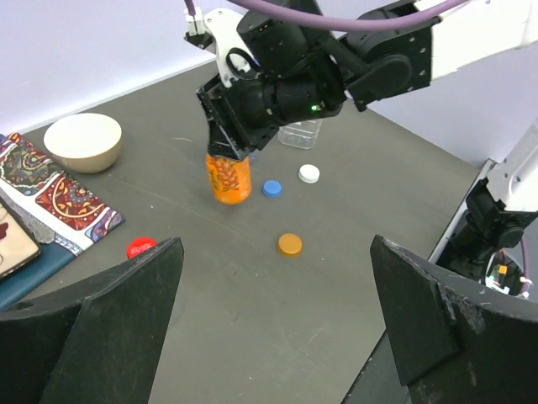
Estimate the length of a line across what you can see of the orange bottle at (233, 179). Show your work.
Physical size ≈ 6.1 cm
Endpoints: (209, 179), (250, 179)
Size in pixels = 250 - 209 = 41 px
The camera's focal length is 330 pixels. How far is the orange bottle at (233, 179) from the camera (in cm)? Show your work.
Distance from the camera = focal length × physical size / size in pixels = 330 × 6.1 / 41 = 49.1 cm
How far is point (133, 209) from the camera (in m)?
0.538
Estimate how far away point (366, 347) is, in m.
0.450
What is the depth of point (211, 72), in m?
0.841
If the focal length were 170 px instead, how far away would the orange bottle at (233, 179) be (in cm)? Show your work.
Distance from the camera = focal length × physical size / size in pixels = 170 × 6.1 / 41 = 25.3 cm
